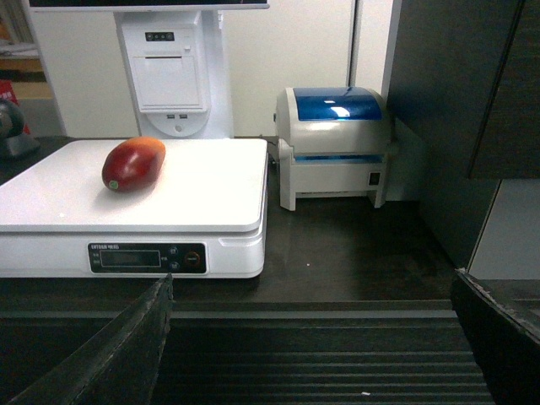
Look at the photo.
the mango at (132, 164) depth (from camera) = 39.8 cm
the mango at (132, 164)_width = 6.7 cm
